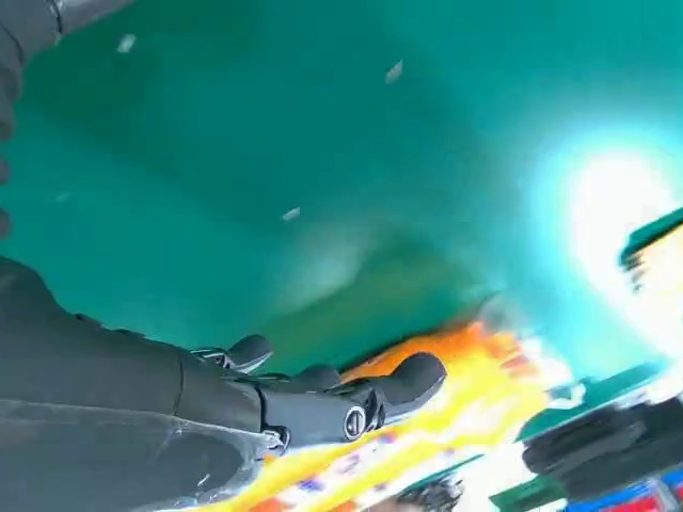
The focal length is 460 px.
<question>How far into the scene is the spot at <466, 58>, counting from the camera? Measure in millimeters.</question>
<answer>177 mm</answer>
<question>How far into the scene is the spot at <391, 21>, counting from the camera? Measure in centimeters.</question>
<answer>15.8 cm</answer>
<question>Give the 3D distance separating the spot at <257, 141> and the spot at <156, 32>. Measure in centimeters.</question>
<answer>5.2 cm</answer>
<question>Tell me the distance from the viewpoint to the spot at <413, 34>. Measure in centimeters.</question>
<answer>16.4 cm</answer>
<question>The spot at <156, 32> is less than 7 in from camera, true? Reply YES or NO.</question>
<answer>YES</answer>
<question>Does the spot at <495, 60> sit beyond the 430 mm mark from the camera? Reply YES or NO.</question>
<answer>NO</answer>
